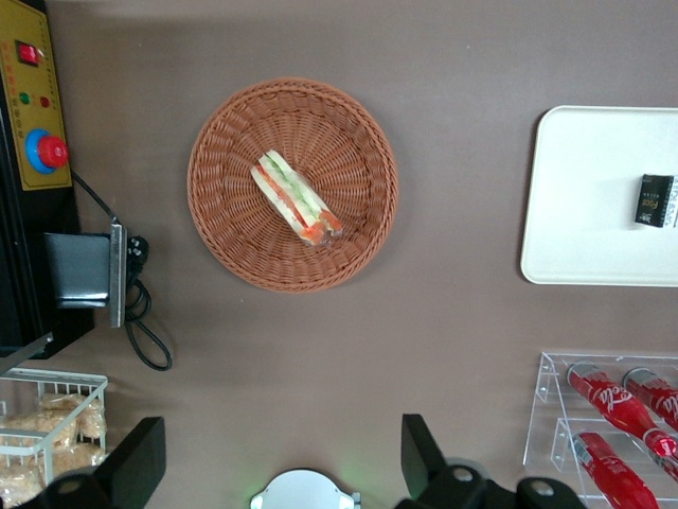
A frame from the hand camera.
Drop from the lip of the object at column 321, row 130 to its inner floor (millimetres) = 41
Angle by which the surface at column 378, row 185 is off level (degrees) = 48
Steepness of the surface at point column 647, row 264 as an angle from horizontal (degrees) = 0
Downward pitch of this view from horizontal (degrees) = 78
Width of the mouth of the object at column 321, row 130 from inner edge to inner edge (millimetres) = 278
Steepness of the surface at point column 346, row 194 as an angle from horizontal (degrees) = 2
